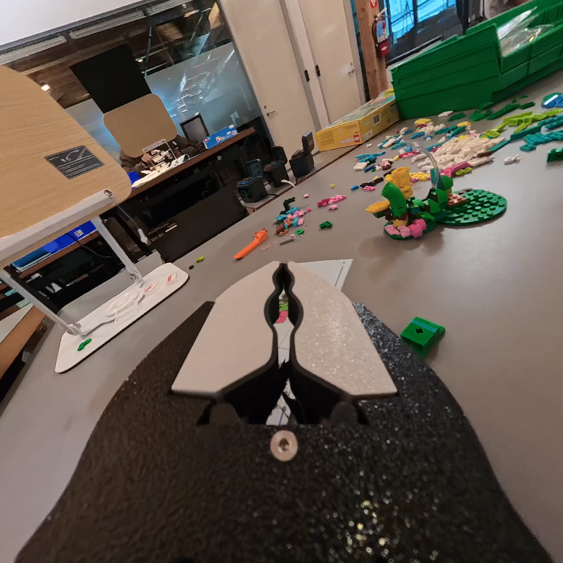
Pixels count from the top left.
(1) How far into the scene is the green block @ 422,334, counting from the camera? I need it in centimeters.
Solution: 15.6
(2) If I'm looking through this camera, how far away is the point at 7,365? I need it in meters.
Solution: 0.382
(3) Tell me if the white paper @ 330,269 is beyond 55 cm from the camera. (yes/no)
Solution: No
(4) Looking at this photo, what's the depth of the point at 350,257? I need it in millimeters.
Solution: 276
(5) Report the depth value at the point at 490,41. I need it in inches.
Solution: 16.6
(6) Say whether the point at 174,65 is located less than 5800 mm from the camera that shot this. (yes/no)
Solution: Yes
